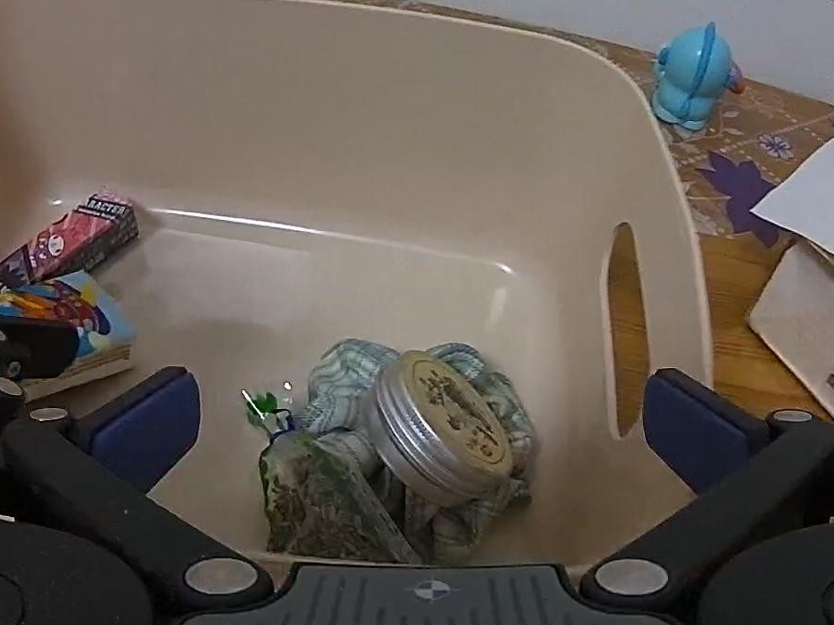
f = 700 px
(1) In the frame, is the round tin at [442, 435] to the right or to the left of the blue toy at [689, 76]?
Solution: Left.
(2) Quick check: is the round tin at [442, 435] narrow enough for fingers that open to 10 centimeters? (Y/N)
Solution: Y.
(3) In image coordinates, is the green checked cloth at [344, 379] located right or left of the blue toy at [689, 76]?
Solution: Left.
(4) In camera depth, does carrying the blue toy at [689, 76] to the round tin at [442, 435] take it farther from the lens or closer to the lens?
Solution: Closer.
(5) The green checked cloth at [344, 379] is the goal: which vertical direction on screen gets the blue toy at [689, 76] there?
Solution: Down.
(6) would the green checked cloth at [344, 379] travel farther from the camera or closer to it on its way to the blue toy at [689, 76]?
Solution: Farther.
